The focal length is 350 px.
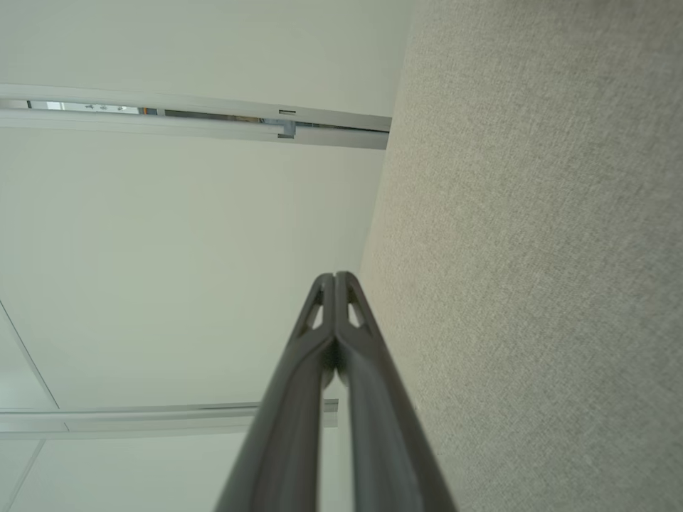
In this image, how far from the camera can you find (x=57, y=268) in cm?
86.2

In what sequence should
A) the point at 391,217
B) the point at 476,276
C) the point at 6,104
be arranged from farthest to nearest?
1. the point at 6,104
2. the point at 391,217
3. the point at 476,276

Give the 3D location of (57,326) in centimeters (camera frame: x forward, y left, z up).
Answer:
(96.2, 83.3, -20.6)

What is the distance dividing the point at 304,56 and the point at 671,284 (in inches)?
28.42

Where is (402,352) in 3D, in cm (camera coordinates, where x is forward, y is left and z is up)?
(35.1, -6.0, -9.6)

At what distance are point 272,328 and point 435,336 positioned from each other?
87.1 centimetres

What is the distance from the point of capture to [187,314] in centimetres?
100.7

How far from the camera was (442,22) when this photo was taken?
11.65 inches

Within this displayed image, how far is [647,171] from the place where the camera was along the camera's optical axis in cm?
13.7

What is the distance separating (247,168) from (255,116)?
11.7 centimetres

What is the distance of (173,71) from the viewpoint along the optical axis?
0.667 m

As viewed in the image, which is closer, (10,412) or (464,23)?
(464,23)

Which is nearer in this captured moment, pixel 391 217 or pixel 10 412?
pixel 391 217

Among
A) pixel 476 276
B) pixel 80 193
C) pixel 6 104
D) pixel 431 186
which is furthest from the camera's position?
pixel 80 193

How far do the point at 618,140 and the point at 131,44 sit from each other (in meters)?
0.789

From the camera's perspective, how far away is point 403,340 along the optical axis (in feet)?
1.143

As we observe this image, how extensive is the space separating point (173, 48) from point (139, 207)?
365mm

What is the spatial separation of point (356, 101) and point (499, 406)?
0.691m

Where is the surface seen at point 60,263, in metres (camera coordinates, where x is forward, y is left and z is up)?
(0.856, 0.731, -0.020)

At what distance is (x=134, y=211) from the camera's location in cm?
81.1

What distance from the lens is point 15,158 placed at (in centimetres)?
70.1

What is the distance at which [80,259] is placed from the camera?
2.821 feet
